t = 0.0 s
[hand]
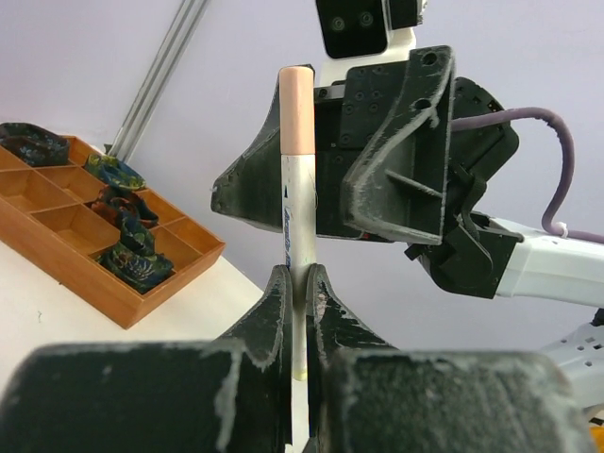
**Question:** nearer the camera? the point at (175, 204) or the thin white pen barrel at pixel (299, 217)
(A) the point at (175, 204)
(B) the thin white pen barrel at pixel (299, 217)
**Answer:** B

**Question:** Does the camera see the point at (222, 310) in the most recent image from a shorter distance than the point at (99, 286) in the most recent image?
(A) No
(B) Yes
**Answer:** A

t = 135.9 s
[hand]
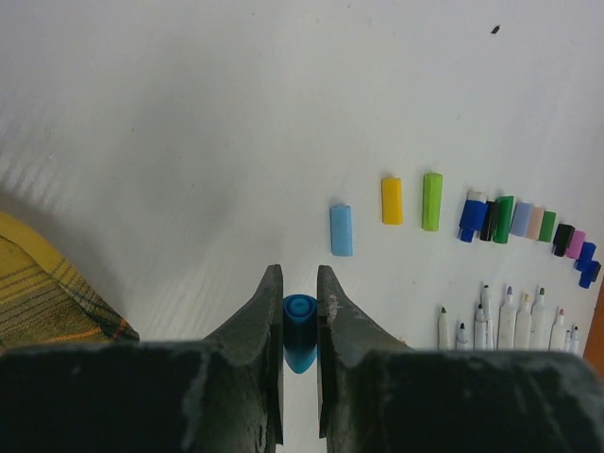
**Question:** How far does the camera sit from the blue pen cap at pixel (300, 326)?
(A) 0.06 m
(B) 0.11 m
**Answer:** B

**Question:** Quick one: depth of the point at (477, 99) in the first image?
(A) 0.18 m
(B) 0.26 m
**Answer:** B

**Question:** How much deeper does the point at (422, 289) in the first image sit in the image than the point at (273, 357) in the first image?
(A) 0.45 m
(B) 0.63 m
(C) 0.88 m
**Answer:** B

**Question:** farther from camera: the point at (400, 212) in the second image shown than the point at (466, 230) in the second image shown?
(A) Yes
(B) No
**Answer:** B

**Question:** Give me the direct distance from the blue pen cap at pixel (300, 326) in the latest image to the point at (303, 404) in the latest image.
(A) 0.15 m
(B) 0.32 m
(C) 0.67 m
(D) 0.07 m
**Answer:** A

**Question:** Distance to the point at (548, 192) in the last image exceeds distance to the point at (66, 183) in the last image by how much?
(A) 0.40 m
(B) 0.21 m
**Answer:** B

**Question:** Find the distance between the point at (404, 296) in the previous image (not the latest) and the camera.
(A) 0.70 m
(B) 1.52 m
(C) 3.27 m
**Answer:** A

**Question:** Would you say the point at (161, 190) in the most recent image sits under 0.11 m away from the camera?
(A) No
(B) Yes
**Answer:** A

